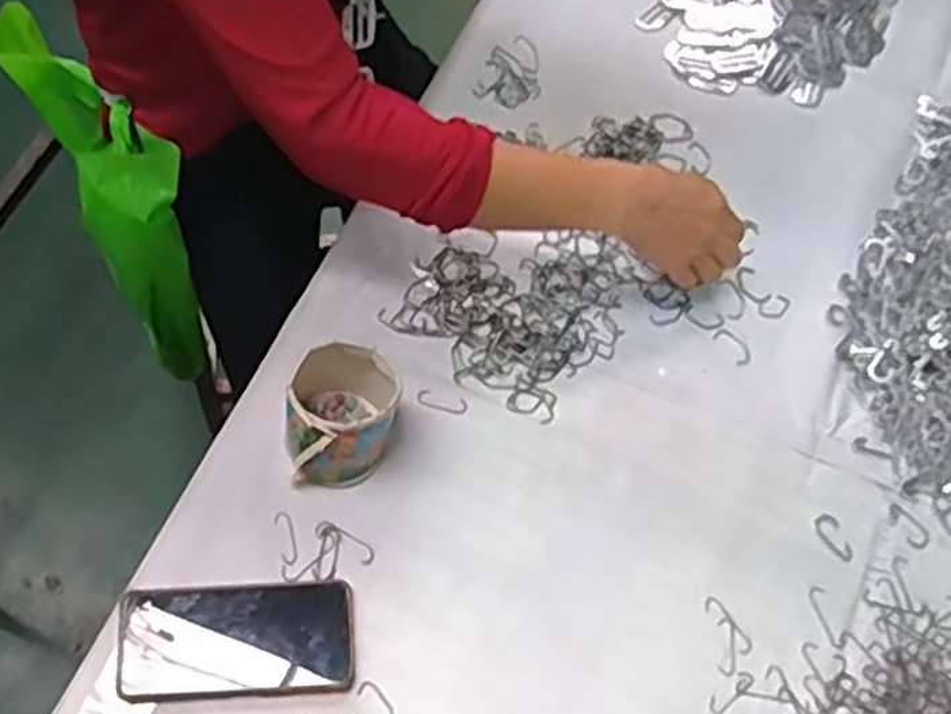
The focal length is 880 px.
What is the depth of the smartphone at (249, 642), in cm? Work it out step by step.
Edges: (117, 649), (354, 637)
Real size across the view ≈ 17.2 cm
Size in the image = sqrt((354 - 117)^2 + (649 - 637)^2) = 237 px
Distance = focal length * real size / size in the image = 880 * 17.2 / 237 = 63.9 cm
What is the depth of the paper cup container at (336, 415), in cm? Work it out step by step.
Edges: (342, 342), (342, 487)
Real size across the view ≈ 10.9 cm
Size in the image = 487 - 342 = 145 px
Distance = focal length * real size / size in the image = 880 * 10.9 / 145 = 66.2 cm
